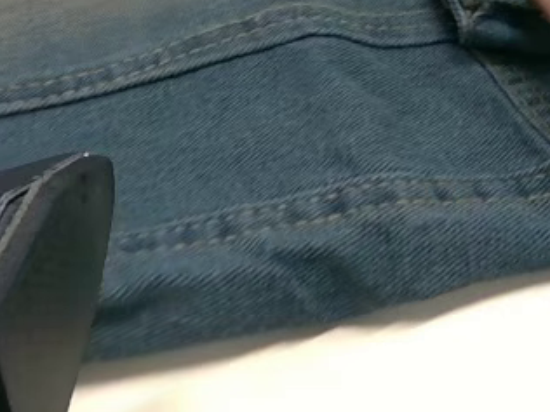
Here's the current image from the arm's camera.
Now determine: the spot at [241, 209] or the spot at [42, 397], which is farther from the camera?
The spot at [241, 209]

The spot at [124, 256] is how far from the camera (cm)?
15.2 cm

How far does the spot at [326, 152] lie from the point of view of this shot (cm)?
17.4 cm

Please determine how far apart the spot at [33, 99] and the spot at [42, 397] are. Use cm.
12.1 cm

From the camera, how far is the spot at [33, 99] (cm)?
17.6 cm

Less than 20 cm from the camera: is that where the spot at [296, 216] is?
Yes

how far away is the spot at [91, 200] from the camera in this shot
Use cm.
9.1 cm

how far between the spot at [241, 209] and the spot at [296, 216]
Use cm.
1.3 cm

